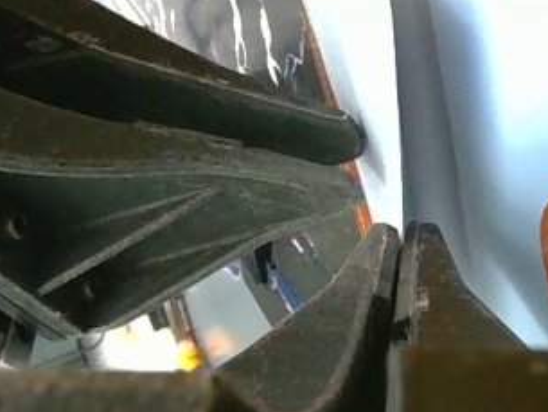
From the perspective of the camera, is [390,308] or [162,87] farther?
[162,87]

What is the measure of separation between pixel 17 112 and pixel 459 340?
115 mm

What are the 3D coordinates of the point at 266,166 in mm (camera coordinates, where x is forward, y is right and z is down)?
(187, -1, -9)

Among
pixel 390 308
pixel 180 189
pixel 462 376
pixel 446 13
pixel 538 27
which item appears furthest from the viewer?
pixel 180 189

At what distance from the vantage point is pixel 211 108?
7.91 inches

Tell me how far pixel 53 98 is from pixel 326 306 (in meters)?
0.123

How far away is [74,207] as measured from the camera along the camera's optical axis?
19.3 cm

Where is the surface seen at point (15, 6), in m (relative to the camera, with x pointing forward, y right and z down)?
(0.184, -0.056, -0.044)

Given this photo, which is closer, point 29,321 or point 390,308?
point 390,308

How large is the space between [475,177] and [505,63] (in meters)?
0.036

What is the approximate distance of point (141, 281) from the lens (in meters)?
0.213

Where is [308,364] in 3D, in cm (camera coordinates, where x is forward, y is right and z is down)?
(8.1, 0.4, 1.6)

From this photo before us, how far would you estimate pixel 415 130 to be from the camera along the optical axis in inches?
7.06

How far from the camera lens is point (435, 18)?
0.517ft

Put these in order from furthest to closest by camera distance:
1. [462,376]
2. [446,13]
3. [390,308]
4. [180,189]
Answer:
1. [180,189]
2. [446,13]
3. [390,308]
4. [462,376]

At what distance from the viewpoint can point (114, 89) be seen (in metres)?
0.198

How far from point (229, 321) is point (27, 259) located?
0.441m

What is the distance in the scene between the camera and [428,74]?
0.549 ft

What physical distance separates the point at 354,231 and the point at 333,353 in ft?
0.625

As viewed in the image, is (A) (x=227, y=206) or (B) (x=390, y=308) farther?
(A) (x=227, y=206)

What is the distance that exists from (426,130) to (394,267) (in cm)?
6.7

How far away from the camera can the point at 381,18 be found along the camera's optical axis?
0.563 feet

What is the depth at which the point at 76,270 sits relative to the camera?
19.6 cm
